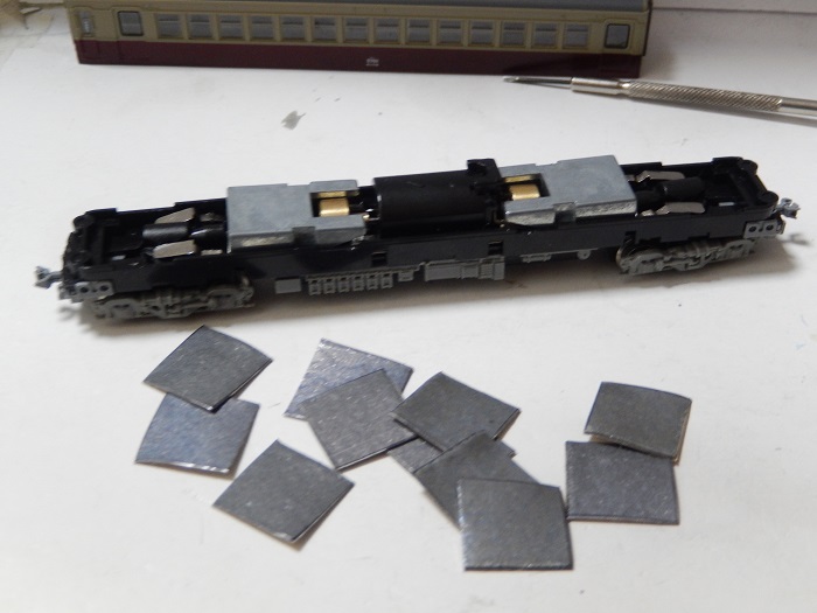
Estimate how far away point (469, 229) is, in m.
0.198
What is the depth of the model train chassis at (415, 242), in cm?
20.6
